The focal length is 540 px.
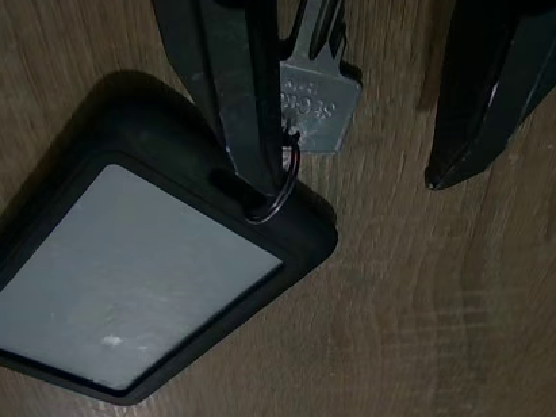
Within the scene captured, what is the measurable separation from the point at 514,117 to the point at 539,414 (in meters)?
0.189

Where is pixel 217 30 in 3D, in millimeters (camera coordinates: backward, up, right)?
(-69, 22, -7)

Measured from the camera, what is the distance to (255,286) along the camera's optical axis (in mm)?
147

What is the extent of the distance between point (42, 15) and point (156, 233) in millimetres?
53

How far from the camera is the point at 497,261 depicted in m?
0.155

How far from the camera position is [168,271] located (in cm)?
14.3

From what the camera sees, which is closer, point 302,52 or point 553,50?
point 553,50

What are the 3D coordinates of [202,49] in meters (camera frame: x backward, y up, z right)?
(-0.071, 0.020, -0.010)

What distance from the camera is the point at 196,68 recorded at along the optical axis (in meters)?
0.074

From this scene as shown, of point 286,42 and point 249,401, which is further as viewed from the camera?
point 249,401

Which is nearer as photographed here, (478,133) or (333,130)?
(478,133)

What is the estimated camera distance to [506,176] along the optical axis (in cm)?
13.5

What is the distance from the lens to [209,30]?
6.9 centimetres

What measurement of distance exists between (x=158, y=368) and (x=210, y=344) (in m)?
0.021

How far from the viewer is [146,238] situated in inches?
5.31

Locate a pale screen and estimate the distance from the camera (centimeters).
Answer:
(127, 270), 14.2 centimeters

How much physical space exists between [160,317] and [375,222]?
68 mm

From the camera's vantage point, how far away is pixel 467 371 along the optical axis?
192mm
